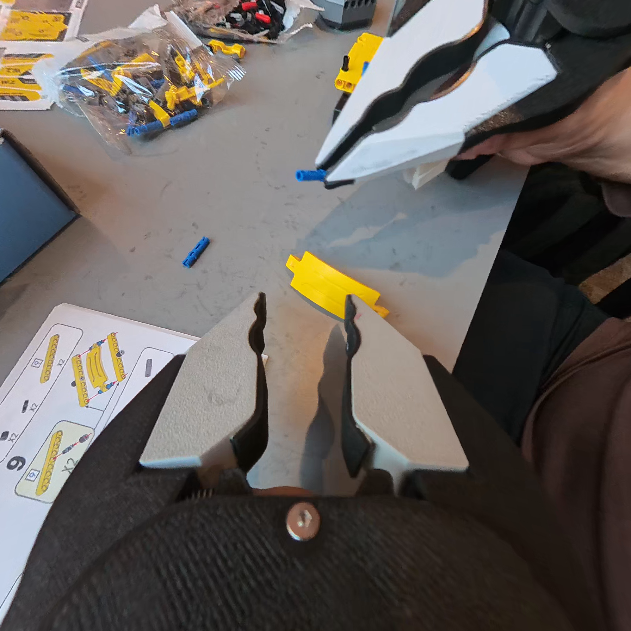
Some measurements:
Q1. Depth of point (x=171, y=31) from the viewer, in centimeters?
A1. It's 24.2 cm away.

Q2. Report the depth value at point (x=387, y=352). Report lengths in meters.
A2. Its depth is about 0.094 m.

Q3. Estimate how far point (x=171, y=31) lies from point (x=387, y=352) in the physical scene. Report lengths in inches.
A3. roughly 12.8 in

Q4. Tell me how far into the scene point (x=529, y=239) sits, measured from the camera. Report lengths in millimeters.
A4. 684 mm or so.

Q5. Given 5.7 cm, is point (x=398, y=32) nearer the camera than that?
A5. No

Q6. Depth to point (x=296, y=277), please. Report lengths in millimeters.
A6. 179 mm or so.

